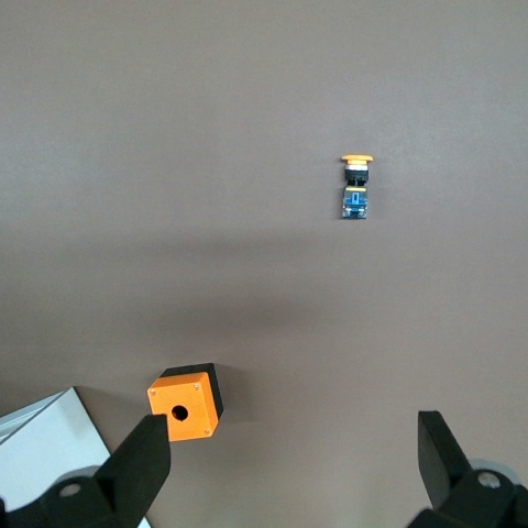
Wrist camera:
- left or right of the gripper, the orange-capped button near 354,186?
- Right.
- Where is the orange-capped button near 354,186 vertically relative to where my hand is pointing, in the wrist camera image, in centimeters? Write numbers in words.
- Up: eleven centimetres.
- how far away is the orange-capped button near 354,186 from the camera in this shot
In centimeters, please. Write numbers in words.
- Fifty-one centimetres.
